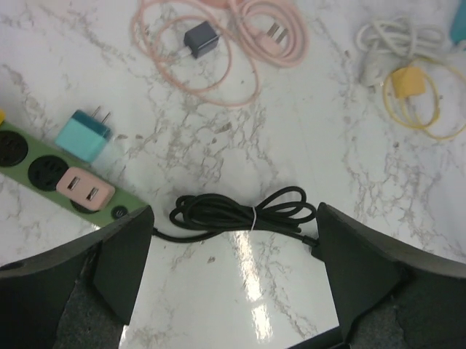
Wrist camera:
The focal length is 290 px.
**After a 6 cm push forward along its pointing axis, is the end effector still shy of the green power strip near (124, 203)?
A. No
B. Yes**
B

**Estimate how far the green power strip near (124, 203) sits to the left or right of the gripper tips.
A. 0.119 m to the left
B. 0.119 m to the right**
A

